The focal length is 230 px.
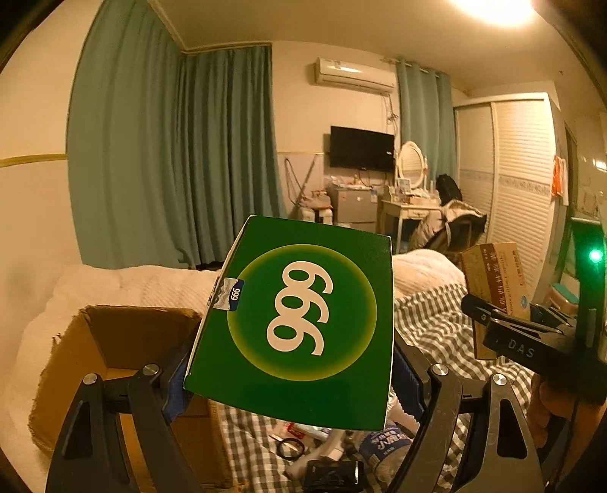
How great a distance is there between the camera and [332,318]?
90 millimetres

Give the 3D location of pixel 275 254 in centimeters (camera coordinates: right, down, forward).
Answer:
(-0.8, -0.3, 10.6)

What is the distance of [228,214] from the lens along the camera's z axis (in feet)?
7.31

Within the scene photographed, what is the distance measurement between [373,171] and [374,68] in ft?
3.84

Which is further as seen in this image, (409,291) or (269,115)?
(269,115)

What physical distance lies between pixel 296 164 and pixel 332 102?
2.528 ft

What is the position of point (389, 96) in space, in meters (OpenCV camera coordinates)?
(1.040, -1.788, 1.942)

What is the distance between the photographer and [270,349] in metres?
0.08

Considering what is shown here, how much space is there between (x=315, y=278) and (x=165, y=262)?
1721 millimetres

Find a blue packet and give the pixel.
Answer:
[383,448]

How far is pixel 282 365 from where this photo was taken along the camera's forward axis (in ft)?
0.26

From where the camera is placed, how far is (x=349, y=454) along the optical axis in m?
0.23

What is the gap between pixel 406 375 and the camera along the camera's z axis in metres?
0.07

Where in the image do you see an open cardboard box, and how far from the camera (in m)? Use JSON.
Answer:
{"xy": [114, 349], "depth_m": 0.282}

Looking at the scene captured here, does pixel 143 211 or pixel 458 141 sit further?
pixel 458 141

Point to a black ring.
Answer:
(290, 448)

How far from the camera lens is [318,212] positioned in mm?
1920

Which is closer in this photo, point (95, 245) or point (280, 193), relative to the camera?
point (95, 245)

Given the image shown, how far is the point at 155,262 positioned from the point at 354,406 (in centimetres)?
163.0

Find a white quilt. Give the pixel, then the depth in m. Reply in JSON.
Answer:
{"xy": [133, 284], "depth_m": 0.590}

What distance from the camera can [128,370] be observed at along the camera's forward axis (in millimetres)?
300
